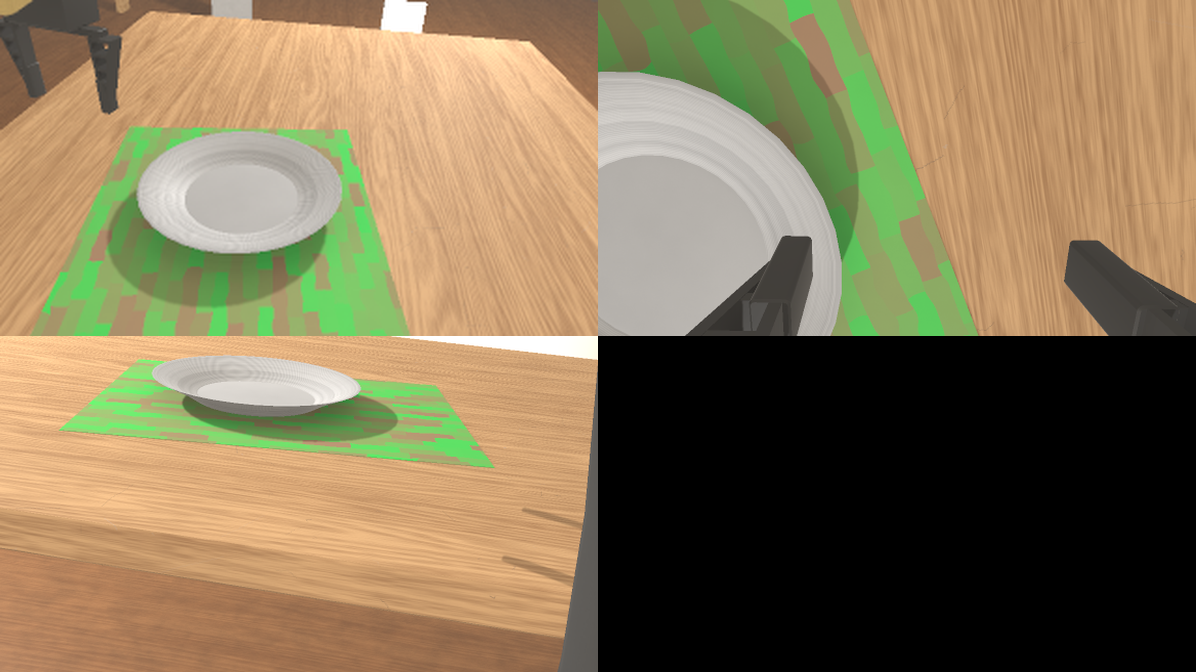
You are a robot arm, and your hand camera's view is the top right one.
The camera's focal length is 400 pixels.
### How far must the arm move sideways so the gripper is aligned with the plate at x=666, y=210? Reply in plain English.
The lateral offset of the plate at x=666, y=210 from the gripper fingertips is 14.0 centimetres left.

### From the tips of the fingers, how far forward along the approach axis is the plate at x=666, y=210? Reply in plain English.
Along where the gripper points, the separation between its tips and the plate at x=666, y=210 is 11.1 centimetres.

